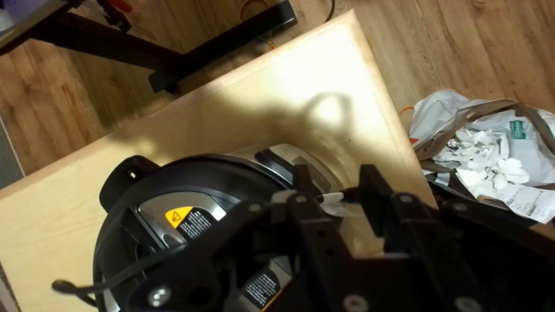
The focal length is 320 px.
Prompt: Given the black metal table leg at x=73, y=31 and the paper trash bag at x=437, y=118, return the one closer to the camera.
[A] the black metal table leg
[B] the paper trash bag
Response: A

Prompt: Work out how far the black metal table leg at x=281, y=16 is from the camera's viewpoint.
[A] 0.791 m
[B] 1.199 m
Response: B

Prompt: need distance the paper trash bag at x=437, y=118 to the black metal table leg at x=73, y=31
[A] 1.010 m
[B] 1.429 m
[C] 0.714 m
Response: A

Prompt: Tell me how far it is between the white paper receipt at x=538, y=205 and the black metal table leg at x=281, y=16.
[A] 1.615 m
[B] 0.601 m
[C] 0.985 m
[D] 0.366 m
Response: C

